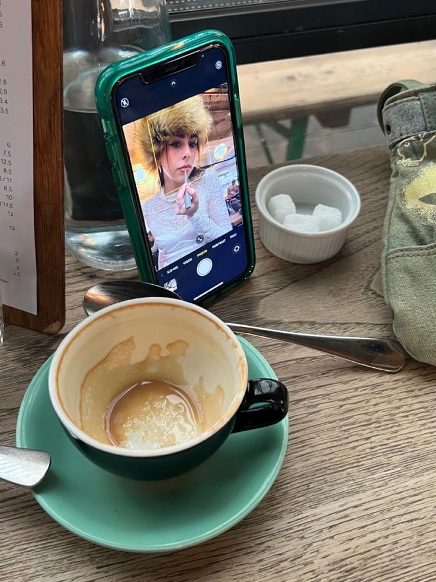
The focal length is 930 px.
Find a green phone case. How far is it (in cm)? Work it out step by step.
Pixel: (121, 158)
Edge pixels: (159, 47), (202, 301)
Size in pixels = sqrt((202 - 159)**2 + (301 - 47)**2) = 258 px
Actual size ~ 14.1 cm
Distance = focal length * actual size / size in pixels = 930 * 14.1 / 258 = 50.8 cm
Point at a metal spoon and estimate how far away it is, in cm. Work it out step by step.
Pixel: (328, 344)
Edge pixels: (91, 288), (404, 361)
Size in pixels = sqrt((404 - 91)**2 + (361 - 288)**2) = 321 px
Actual size ~ 18.8 cm
Distance = focal length * actual size / size in pixels = 930 * 18.8 / 321 = 54.5 cm
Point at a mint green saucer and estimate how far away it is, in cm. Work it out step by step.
Pixel: (159, 499)
Edge pixels: (45, 478), (270, 483)
Size in pixels = sqrt((270 - 45)**2 + (483 - 478)**2) = 225 px
Actual size ~ 11.3 cm
Distance = focal length * actual size / size in pixels = 930 * 11.3 / 225 = 46.7 cm
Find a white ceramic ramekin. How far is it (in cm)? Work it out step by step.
Pixel: (304, 199)
Edge pixels: (279, 257), (329, 169)
Size in pixels = sqrt((329 - 279)**2 + (257 - 169)**2) = 101 px
Actual size ~ 6.7 cm
Distance = focal length * actual size / size in pixels = 930 * 6.7 / 101 = 61.7 cm
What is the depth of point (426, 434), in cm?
52.1
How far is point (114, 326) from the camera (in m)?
0.491
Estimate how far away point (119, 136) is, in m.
0.503
